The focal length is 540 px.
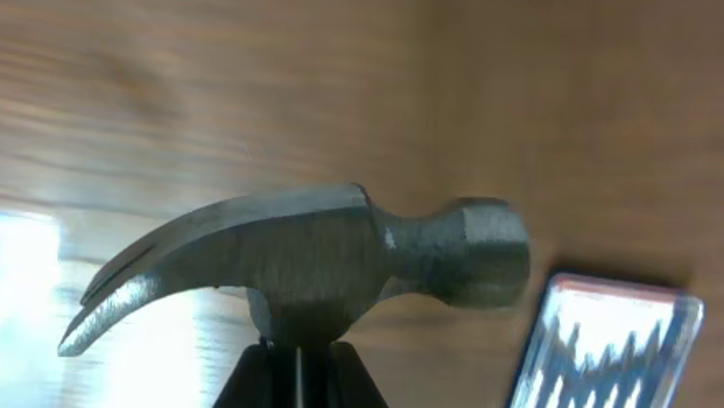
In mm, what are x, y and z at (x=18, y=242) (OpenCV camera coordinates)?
(-156, 18, 224)

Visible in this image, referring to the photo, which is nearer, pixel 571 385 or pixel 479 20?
pixel 479 20

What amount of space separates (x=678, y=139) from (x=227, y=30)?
0.681 feet

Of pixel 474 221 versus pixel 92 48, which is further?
pixel 92 48

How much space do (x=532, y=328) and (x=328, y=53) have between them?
0.544 ft

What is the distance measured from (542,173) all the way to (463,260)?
7.24 inches

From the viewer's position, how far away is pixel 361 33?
225 millimetres

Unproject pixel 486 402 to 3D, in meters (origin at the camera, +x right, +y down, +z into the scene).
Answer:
(0.062, 0.101, 0.284)

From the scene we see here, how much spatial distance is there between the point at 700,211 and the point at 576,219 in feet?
0.196

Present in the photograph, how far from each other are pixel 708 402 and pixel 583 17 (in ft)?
0.697

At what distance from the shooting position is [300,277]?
8.2 centimetres

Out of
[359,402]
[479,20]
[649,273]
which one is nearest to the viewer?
[359,402]

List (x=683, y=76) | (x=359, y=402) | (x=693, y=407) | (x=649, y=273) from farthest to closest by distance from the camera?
(x=693, y=407) > (x=649, y=273) > (x=683, y=76) > (x=359, y=402)

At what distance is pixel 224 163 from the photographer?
230mm

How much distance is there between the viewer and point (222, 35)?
0.215 meters

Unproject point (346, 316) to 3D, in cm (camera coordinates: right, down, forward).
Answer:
(-0.3, 1.8, 8.5)

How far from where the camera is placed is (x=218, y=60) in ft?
0.714

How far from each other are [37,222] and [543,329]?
0.243 m

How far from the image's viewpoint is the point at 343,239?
0.082 m

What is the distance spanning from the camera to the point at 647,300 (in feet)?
0.909

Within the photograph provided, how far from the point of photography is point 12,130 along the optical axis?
21.1 centimetres

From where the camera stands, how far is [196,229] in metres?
0.082

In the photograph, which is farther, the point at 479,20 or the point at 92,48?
the point at 479,20
